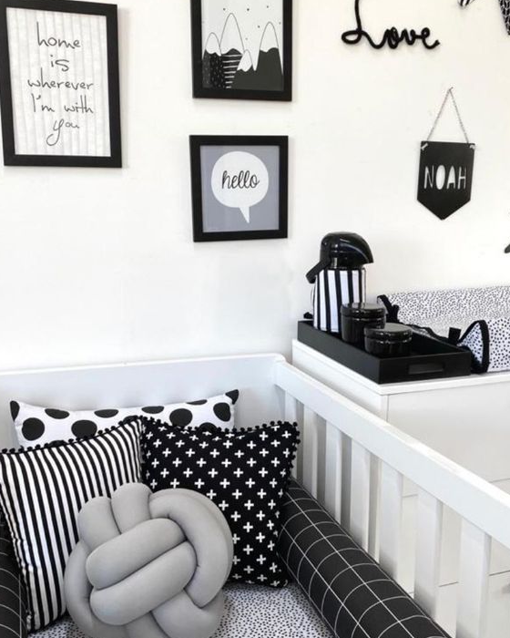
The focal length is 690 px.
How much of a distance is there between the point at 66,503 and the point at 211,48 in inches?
40.9

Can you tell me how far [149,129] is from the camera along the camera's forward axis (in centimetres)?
158

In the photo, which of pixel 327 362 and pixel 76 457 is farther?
pixel 327 362

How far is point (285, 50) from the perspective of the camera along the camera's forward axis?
1.65 m

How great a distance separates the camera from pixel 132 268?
1.63 meters

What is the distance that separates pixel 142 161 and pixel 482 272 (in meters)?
0.99

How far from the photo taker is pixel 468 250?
1919mm

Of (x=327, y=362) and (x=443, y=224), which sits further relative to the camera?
(x=443, y=224)

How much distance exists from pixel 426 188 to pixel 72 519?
1.21 meters

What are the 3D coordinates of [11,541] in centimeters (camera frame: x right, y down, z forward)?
(-45, 41, 125)

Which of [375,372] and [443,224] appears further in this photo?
[443,224]

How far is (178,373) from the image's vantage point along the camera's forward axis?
165 centimetres

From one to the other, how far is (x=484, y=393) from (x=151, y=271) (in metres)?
0.80

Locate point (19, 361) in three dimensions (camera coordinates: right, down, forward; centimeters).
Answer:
(-54, 10, 158)

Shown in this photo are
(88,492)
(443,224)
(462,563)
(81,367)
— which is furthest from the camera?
(443,224)

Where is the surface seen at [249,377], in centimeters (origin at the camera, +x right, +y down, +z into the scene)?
(-1, 15, 172)

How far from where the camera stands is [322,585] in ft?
3.98

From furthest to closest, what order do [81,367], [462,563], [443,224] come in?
[443,224] > [81,367] > [462,563]

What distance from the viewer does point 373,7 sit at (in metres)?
1.71

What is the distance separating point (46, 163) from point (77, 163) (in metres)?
0.07

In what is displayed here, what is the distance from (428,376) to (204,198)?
67 centimetres

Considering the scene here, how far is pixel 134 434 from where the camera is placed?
1.42m

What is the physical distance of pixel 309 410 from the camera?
159 centimetres
